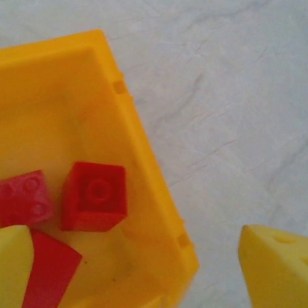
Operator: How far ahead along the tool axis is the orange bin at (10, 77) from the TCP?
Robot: About 0.078 m
